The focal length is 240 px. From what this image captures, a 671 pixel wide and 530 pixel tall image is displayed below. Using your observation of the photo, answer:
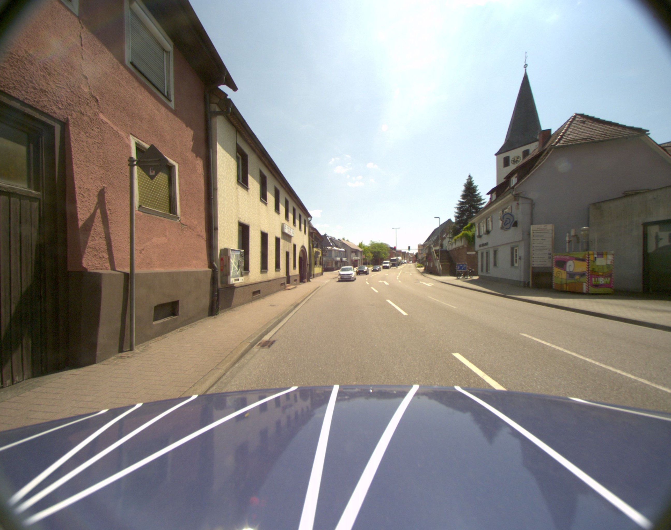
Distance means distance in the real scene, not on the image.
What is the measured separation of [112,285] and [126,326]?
68cm

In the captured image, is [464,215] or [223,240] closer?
[223,240]

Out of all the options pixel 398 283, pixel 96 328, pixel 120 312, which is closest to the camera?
pixel 96 328

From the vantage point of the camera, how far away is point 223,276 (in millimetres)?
6630

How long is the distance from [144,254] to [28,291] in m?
1.55

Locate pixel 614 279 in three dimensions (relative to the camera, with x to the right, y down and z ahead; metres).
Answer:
(13.40, 0.58, 11.37)

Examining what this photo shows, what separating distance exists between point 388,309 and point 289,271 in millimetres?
8317

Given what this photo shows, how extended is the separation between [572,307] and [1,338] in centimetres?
1324

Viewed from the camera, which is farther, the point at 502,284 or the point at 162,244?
the point at 502,284

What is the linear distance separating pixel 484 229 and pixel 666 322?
15.9m

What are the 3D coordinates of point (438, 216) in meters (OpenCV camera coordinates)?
(14.08, -7.03, 32.58)

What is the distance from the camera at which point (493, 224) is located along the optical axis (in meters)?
18.3

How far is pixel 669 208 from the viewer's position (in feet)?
31.2

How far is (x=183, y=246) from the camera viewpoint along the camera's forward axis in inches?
211

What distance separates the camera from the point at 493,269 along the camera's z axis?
18.7 m

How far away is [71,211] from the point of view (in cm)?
316

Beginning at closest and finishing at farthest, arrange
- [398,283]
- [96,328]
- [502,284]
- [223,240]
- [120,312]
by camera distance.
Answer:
1. [96,328]
2. [120,312]
3. [223,240]
4. [502,284]
5. [398,283]

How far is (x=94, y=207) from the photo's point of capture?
3458 millimetres

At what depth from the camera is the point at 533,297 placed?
10462 mm

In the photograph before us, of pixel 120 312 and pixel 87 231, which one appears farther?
pixel 120 312

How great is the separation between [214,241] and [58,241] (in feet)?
11.2

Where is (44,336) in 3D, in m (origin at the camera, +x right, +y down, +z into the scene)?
(-3.70, 0.87, 2.98)

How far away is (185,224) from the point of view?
549cm
